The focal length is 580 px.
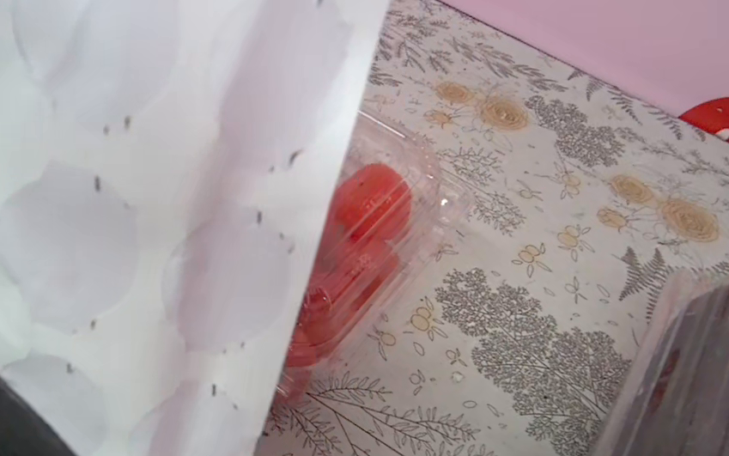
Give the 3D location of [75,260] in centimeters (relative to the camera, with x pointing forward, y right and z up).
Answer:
(7.5, -4.1, -0.4)

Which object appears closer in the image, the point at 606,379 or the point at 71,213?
the point at 71,213

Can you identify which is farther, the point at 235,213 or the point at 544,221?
the point at 544,221

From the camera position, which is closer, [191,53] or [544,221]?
[191,53]

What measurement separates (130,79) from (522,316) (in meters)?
0.335

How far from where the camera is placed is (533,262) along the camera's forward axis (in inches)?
16.18

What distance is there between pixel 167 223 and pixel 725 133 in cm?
60.9

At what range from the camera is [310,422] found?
289mm

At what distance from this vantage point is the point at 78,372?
80 millimetres

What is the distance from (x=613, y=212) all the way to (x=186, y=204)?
433mm

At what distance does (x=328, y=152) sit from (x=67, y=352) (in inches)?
1.87

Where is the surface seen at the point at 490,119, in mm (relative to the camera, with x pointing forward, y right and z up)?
(513, 92, 76)

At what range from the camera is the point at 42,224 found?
0.073 meters

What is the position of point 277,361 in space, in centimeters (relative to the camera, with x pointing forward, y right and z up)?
(9.2, -1.4, -2.0)

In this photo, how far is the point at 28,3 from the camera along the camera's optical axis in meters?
0.066

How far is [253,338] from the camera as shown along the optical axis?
0.090 metres

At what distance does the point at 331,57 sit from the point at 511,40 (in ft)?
1.836

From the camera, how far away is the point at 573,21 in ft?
2.021

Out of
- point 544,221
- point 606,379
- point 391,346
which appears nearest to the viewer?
point 391,346

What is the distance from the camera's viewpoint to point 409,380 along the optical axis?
12.76 inches

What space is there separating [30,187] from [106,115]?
0.014 metres

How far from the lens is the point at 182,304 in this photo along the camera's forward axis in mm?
82

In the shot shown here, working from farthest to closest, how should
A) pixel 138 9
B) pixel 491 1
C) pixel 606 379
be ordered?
pixel 491 1
pixel 606 379
pixel 138 9
